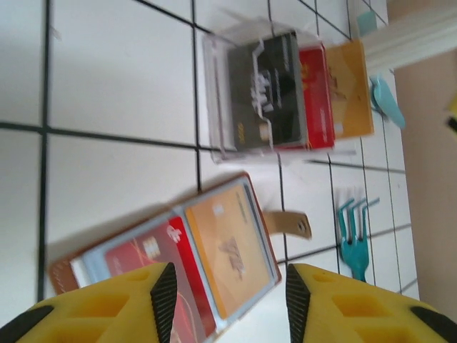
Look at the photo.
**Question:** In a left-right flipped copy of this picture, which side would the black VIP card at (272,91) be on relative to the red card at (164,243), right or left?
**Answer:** left

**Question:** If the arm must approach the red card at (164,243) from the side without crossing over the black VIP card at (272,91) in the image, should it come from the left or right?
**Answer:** left

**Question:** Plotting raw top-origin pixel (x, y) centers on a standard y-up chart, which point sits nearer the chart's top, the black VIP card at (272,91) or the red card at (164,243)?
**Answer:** the red card

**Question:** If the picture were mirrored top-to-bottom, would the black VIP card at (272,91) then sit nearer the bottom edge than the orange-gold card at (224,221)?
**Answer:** yes

